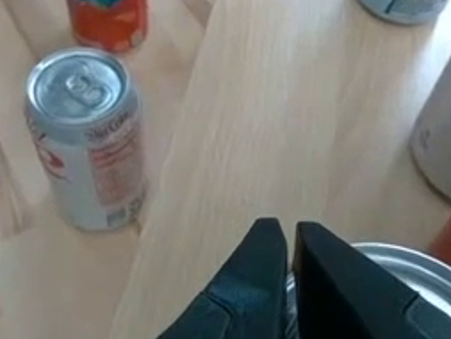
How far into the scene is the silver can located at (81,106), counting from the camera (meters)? 0.311
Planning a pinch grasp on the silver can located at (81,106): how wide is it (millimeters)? 56
